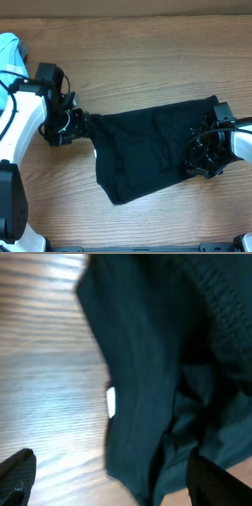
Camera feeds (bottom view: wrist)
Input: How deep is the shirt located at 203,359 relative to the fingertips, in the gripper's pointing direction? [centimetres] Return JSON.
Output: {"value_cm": 10.8}
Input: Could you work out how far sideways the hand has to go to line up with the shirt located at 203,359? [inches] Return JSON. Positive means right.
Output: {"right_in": 3.0}
